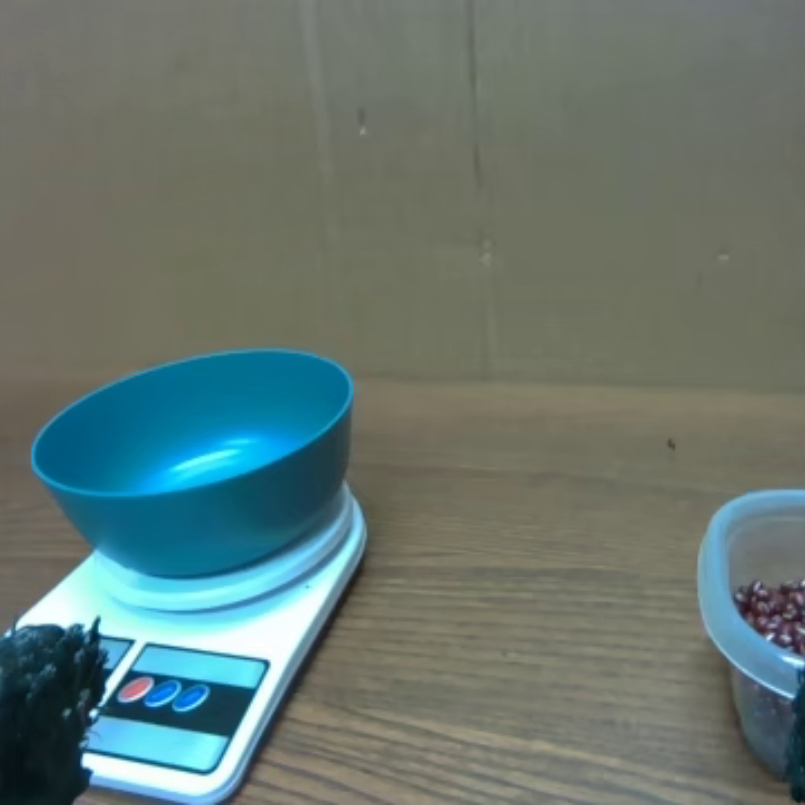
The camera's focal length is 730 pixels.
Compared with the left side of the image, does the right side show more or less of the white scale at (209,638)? less
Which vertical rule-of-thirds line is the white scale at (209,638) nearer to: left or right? left
